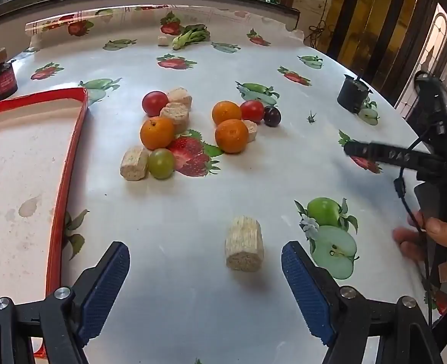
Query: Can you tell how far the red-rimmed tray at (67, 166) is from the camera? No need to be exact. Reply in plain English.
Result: The distance between the lens and the red-rimmed tray at (67, 166) is 17cm.
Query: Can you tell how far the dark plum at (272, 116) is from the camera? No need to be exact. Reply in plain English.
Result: The distance between the lens and the dark plum at (272, 116) is 30cm.
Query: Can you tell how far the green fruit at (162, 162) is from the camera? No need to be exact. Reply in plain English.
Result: The distance between the lens and the green fruit at (162, 162) is 20cm.
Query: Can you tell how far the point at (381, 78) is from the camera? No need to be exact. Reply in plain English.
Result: The distance between the lens and the point at (381, 78) is 135cm.
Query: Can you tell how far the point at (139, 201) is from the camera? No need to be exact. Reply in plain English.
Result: The distance between the lens and the point at (139, 201) is 19cm.
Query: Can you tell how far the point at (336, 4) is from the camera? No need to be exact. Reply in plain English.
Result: The distance between the lens and the point at (336, 4) is 109cm.
